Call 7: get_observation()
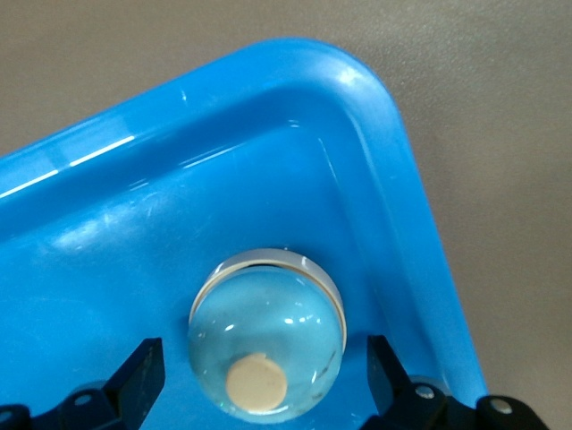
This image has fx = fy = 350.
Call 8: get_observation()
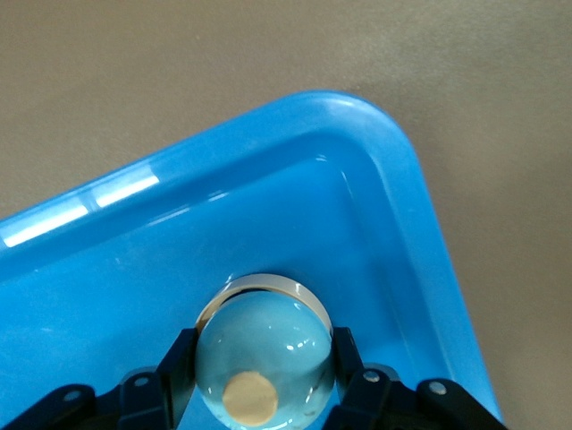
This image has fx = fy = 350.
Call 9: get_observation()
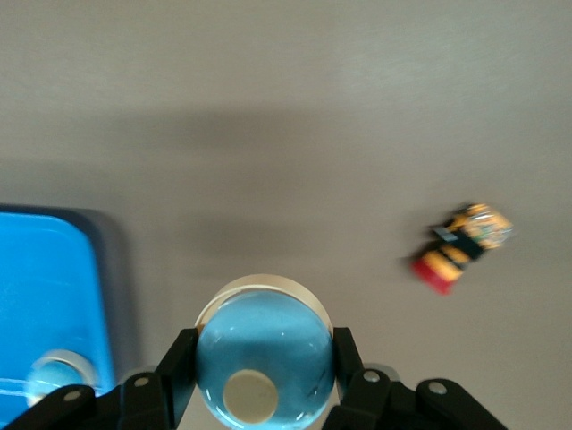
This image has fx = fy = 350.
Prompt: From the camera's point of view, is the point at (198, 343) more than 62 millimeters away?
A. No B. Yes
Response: B.

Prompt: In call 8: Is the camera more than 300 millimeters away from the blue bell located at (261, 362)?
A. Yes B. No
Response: B.

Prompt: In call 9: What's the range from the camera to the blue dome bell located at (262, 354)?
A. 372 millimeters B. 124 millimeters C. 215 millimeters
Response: B.

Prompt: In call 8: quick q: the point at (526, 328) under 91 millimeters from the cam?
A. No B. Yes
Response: A.

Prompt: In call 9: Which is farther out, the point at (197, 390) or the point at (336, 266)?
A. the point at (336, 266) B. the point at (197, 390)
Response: B.

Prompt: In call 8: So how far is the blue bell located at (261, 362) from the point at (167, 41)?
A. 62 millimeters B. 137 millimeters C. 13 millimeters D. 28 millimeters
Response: B.

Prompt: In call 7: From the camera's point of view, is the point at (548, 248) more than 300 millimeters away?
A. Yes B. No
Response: B.

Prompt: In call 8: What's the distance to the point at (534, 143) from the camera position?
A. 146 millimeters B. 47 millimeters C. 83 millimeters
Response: A.

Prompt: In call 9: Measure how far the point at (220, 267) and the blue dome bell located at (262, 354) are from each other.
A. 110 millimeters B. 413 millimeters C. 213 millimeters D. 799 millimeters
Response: C.

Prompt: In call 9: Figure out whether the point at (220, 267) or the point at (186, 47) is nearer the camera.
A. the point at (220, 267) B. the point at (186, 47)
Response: B.

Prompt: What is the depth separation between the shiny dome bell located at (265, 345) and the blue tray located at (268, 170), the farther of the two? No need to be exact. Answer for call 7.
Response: 26 millimeters

